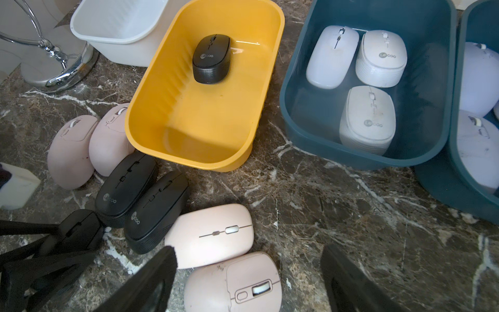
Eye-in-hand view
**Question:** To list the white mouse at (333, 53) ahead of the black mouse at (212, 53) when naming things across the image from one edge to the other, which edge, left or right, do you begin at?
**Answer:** Right.

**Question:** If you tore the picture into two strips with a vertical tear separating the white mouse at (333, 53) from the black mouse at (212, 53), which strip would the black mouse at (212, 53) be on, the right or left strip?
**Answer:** Left.

